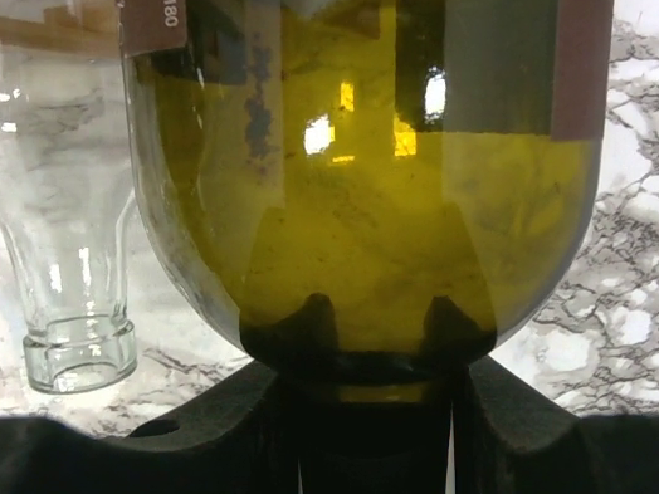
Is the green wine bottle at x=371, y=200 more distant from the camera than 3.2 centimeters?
Yes.
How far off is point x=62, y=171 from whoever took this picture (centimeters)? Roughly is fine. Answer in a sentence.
The distance from the camera to point x=62, y=171 is 23 centimeters.
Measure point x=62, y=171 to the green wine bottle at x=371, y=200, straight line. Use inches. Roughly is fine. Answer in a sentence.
Measured point to point, point x=62, y=171 and the green wine bottle at x=371, y=200 are 8 inches apart.
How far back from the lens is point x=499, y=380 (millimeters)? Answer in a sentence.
Looking through the camera, point x=499, y=380 is about 92 millimeters away.
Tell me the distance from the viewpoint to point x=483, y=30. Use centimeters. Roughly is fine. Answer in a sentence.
The distance from the camera to point x=483, y=30 is 7 centimeters.
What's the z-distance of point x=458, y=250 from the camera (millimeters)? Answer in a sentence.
Measured from the camera, point x=458, y=250 is 81 millimeters away.
